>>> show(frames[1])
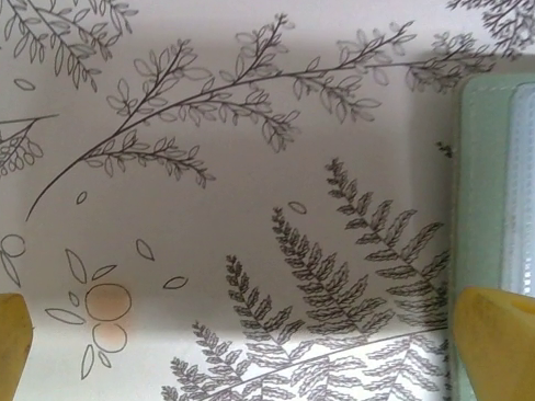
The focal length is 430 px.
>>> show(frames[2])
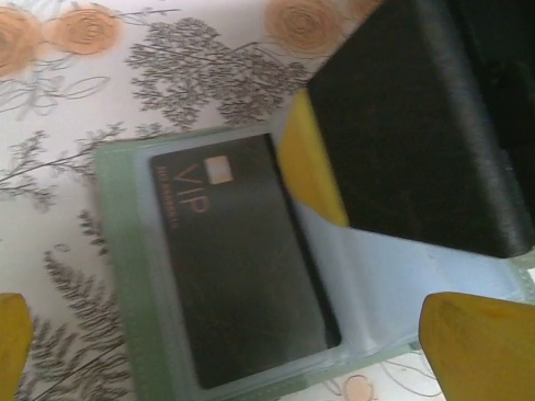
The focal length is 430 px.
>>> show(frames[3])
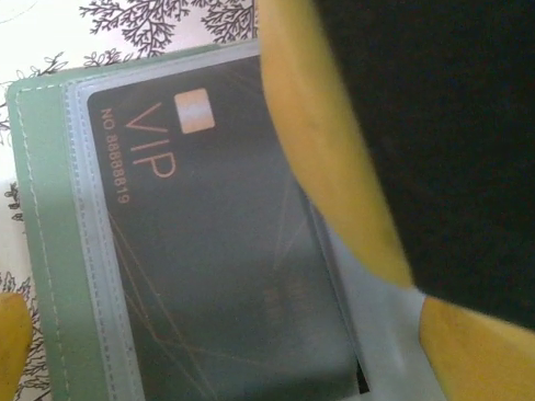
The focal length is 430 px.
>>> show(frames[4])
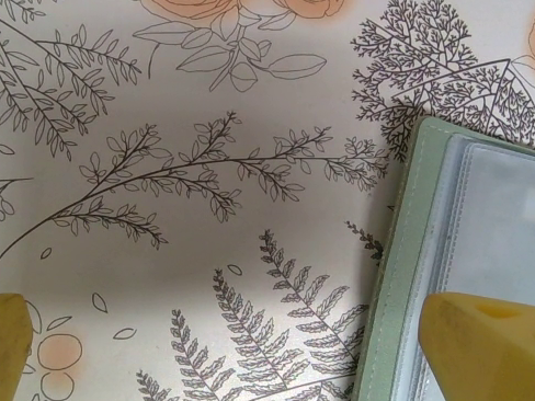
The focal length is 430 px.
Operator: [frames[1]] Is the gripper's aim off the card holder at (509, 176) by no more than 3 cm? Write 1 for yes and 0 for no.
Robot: 0
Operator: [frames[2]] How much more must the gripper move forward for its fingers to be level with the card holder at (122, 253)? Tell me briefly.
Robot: 5.9 cm from the fingertips.
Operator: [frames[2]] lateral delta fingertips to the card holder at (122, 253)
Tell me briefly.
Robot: Just about 4.4 cm left.
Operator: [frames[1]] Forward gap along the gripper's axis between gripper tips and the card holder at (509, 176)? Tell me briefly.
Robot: Roughly 2.8 cm ahead of the tips.
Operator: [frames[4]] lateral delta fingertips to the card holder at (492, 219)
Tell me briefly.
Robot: For the card holder at (492, 219): 8.4 cm right.
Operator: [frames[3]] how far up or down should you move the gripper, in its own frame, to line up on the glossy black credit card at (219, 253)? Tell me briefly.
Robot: A correction of 0.6 cm up.
